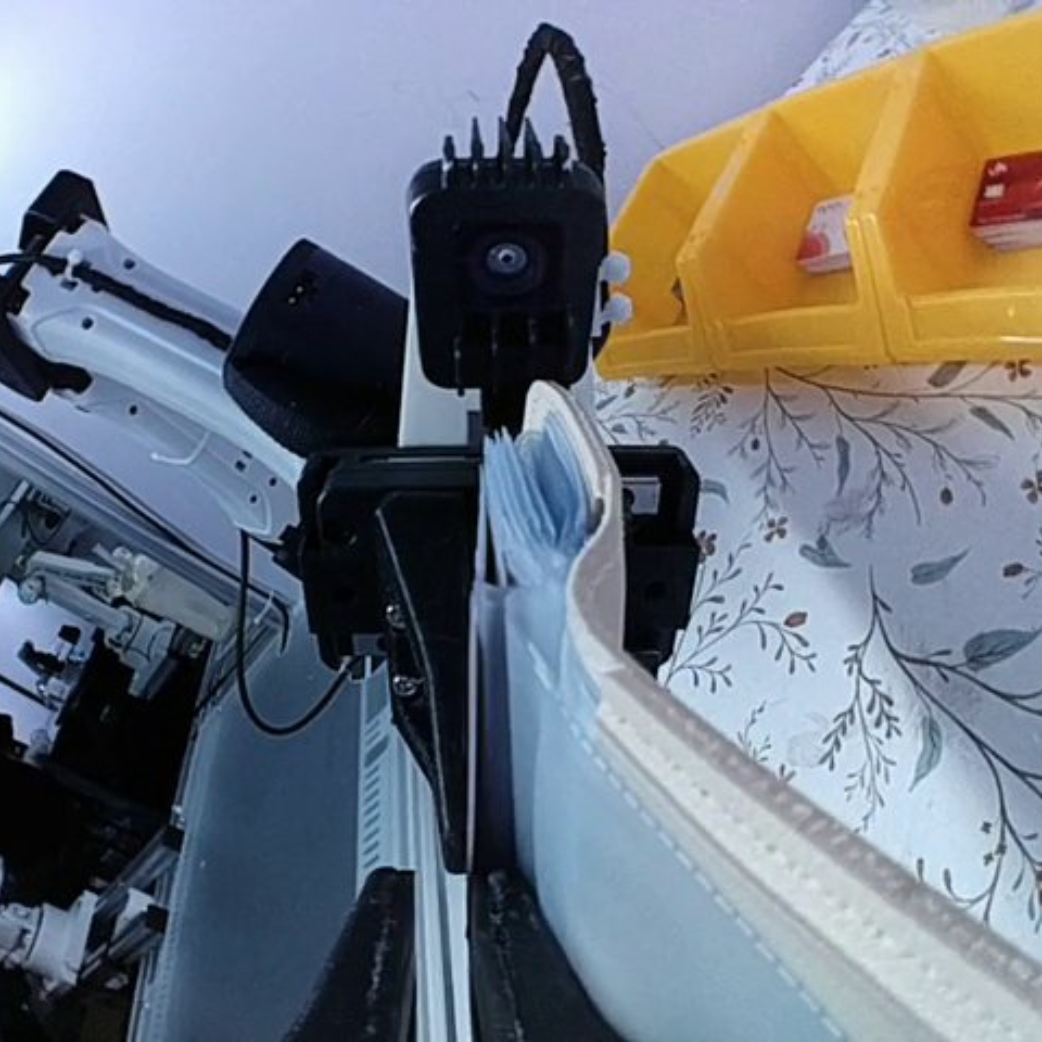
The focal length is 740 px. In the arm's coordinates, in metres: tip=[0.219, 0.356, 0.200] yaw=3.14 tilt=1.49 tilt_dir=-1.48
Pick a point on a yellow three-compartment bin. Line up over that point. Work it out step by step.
Yellow three-compartment bin: pixel (901, 135)
Going straight down, the gripper lands at: (916, 1013)
Error right in the image ~ 0.217 m (measured parallel to the ground, though from here the point appears left of the landing spot)
Error up in the image ~ 0.258 m
Image right, in the arm's axes = (cos(yaw), sin(yaw)) = (cos(3.14), sin(3.14)) = (-1.000, 0.002)
Image up, in the arm's axes = (-sin(yaw), cos(yaw)) = (-0.002, -1.000)
Move = error right * image right + error up * image up = 0.217 * (-1.000, 0.002) + 0.258 * (-0.002, -1.000) = (-0.218, -0.258) m
Goal = tip + move = (0.219, 0.356) + (-0.218, -0.258) = (0.001, 0.098) m
Distance to move = sqrt((-0.218)**2 + (-0.258)**2) = 0.338 m
Lined up to begin with (within 0.02 m)? 0.338 >= 0.02, so no
